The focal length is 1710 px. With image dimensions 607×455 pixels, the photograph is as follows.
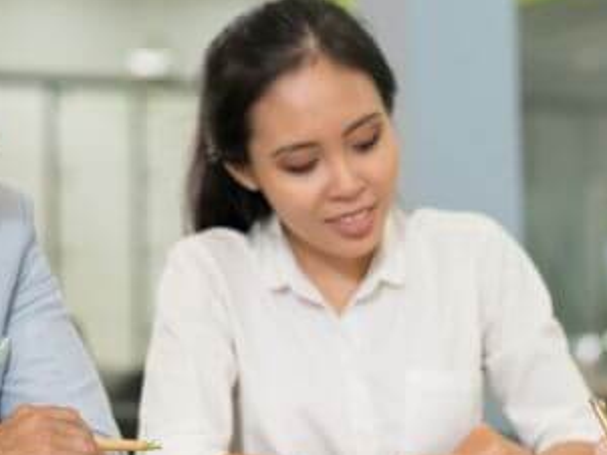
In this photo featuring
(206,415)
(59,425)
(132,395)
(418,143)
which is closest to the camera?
(59,425)

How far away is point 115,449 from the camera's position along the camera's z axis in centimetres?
210

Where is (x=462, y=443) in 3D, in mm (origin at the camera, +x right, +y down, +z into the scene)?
(232, 316, 2484)

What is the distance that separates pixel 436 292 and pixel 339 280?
0.15 metres

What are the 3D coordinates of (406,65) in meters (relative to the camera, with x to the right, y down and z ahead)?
(0.19, -0.30, 3.11)

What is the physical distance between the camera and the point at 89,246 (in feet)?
31.4

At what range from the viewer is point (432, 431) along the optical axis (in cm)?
261

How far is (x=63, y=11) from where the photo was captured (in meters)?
9.82

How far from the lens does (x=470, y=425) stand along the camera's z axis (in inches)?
104

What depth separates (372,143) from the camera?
255 cm

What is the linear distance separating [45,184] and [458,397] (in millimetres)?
7353

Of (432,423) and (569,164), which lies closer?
(432,423)

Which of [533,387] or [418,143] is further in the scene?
[418,143]

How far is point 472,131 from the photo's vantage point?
314 centimetres

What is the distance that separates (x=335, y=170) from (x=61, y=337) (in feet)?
1.56

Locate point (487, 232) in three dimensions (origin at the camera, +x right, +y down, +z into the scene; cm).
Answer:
(29, 1, 271)

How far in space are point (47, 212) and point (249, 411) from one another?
7210 millimetres

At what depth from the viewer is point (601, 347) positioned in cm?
939

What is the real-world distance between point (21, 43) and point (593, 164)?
133 inches

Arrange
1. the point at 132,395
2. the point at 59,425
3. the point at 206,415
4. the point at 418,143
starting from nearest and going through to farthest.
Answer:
the point at 59,425, the point at 206,415, the point at 418,143, the point at 132,395

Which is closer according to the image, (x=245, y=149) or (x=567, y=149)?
(x=245, y=149)

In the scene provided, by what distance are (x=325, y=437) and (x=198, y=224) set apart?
1.49 ft

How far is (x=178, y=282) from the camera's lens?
262 centimetres
